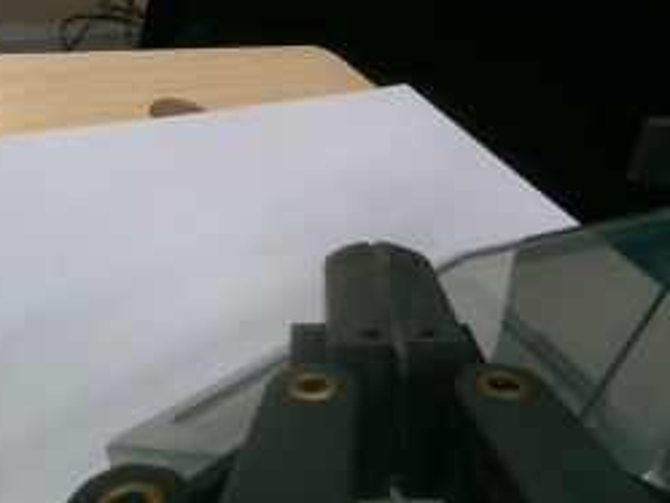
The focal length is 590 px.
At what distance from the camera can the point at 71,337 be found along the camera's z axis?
0.22 metres

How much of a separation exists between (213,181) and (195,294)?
0.09 m

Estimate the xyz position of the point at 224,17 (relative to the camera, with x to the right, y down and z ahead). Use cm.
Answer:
(-26.0, -55.0, 136.5)

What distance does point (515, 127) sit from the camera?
0.95 m

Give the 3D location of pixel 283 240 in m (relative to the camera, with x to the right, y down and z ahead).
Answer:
(-0.028, -0.006, 0.315)

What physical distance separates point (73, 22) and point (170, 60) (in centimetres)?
156.6

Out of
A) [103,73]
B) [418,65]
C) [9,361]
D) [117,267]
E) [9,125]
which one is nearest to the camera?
[9,361]

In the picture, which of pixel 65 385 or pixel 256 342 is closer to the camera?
pixel 65 385

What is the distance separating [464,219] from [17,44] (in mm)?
1607

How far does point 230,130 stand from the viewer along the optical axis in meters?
0.37

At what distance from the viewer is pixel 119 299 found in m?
0.24

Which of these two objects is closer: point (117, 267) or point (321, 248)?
point (117, 267)

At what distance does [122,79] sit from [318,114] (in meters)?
0.14

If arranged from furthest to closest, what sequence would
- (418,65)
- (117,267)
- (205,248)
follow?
(418,65)
(205,248)
(117,267)

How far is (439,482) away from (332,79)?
0.52 meters

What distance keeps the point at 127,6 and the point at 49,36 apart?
0.942 ft

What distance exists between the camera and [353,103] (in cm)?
48.3

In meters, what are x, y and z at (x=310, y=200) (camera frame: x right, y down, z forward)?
(-0.015, -0.031, 0.354)

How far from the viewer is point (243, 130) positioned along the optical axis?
14.88 inches

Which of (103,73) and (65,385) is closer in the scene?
(65,385)

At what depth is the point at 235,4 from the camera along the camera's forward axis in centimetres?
134.6

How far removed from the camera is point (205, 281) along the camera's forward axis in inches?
10.58

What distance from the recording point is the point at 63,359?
0.687 ft
